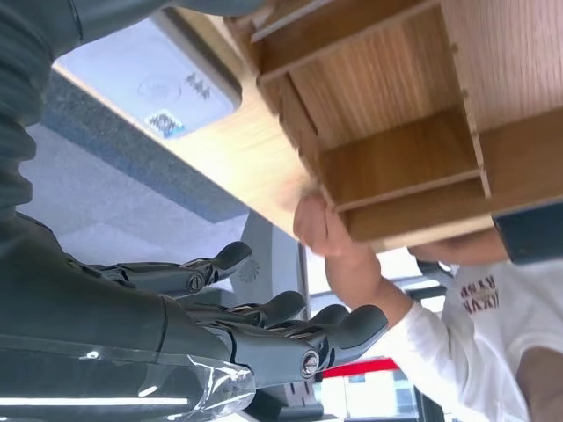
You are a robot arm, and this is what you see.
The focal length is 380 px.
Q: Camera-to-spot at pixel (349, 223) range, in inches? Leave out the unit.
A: 11.5
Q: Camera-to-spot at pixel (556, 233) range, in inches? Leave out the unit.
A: 14.7
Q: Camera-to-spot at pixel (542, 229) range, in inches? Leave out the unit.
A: 14.9
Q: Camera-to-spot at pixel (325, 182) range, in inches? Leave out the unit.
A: 11.0
